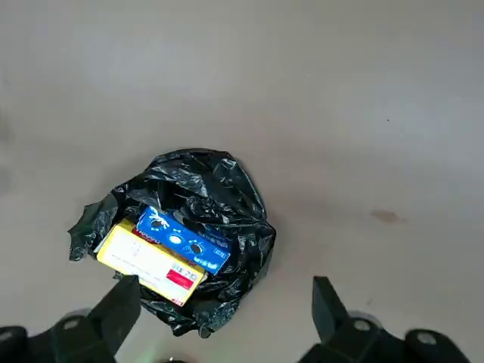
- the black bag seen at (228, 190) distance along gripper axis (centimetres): 34.1
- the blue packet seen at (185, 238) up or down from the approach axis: down
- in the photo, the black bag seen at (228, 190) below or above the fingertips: above
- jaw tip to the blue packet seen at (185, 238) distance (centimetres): 40.5
